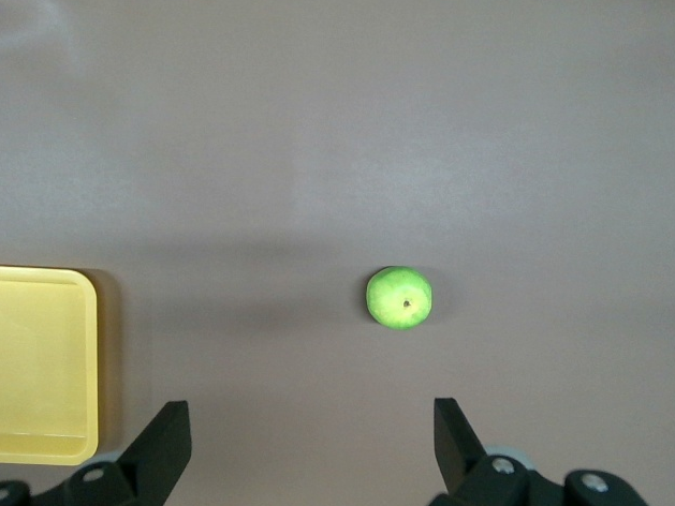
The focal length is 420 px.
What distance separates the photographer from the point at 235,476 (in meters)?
0.578

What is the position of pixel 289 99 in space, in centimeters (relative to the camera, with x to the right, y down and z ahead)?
(-6.1, -19.3, 52.1)

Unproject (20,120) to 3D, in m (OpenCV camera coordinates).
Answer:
(-0.408, -0.171, 0.533)

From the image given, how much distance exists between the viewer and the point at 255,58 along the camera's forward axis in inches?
20.36

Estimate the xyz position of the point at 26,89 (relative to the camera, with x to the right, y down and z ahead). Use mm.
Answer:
(-397, -209, 529)

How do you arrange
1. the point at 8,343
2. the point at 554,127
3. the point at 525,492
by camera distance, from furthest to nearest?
the point at 8,343 > the point at 554,127 > the point at 525,492

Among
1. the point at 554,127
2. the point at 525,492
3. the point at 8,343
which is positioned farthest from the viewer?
the point at 8,343

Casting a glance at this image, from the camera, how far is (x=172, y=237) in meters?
0.544

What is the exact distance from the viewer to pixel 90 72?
52.5cm

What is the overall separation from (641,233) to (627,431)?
270mm

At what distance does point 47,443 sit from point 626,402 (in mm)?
789

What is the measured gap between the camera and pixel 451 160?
1.720 feet

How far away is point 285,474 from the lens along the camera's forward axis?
1.887 feet

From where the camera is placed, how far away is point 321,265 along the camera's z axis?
543 millimetres

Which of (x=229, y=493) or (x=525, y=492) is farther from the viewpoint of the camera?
(x=229, y=493)

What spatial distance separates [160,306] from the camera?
0.554 metres

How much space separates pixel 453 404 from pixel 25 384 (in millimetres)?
649

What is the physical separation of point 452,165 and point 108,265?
467 millimetres

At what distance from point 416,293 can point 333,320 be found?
0.415ft

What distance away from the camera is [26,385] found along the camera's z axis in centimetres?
56.7

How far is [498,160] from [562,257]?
0.152m

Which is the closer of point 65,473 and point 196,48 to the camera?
point 196,48
